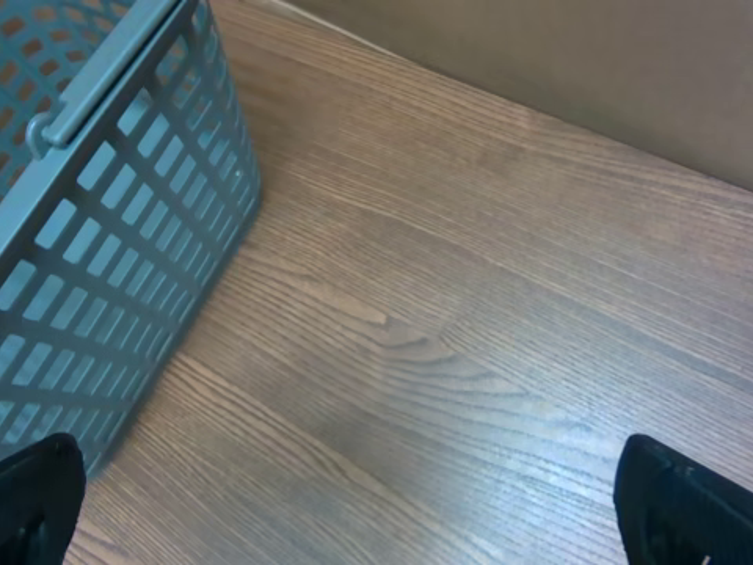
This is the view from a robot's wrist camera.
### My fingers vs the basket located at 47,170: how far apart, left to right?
Left: 5.0 in.

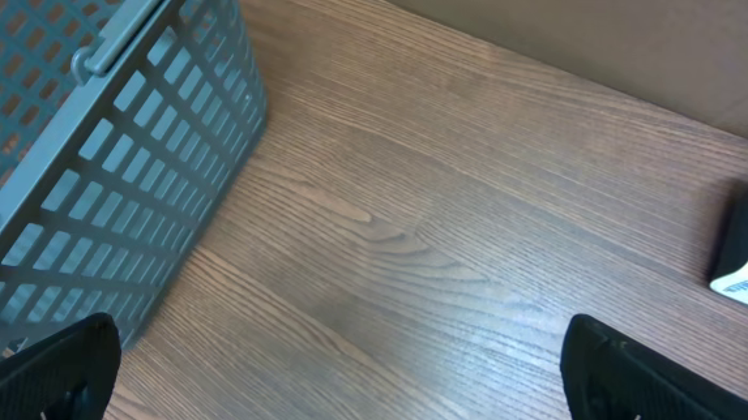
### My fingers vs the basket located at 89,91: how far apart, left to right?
Left: 5.0 in.

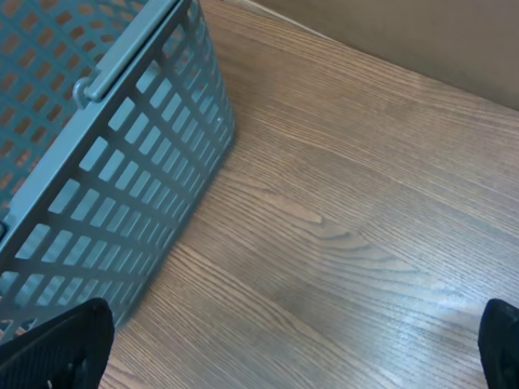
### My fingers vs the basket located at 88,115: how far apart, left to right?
Left: 5.0 in.

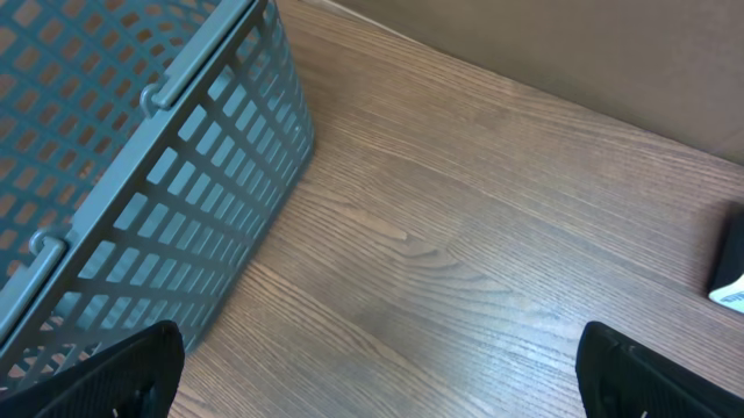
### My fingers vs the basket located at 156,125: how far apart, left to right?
Left: 5.0 in.

